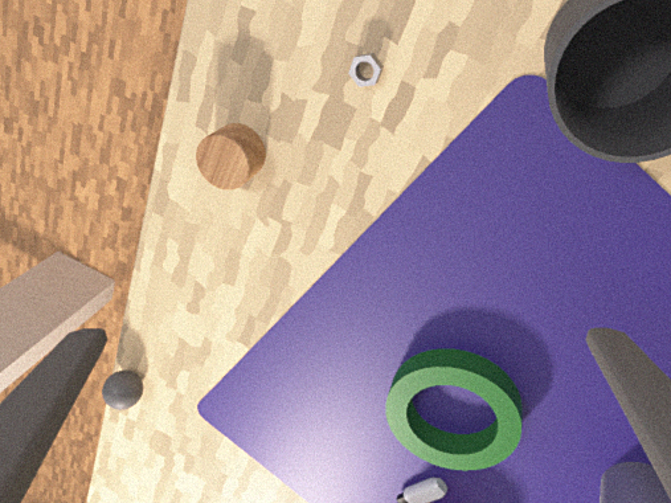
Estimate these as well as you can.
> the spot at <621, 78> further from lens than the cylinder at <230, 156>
Nope.
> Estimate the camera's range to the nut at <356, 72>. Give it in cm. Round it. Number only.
37
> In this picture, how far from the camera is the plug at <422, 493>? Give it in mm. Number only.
532
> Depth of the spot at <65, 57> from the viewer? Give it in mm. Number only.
1493
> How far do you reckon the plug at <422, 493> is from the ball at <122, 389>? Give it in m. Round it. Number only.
0.31
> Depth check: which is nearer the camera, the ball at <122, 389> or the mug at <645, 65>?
mug
